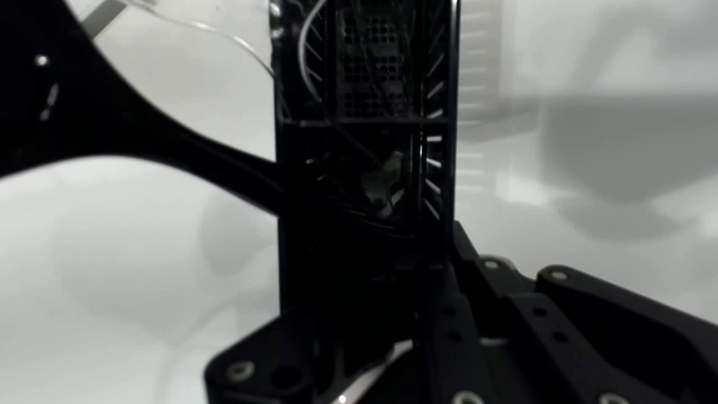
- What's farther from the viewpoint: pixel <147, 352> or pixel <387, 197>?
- Pixel <147, 352>
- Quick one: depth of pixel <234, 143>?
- 27.3 cm
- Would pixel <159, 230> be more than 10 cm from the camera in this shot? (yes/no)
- Yes
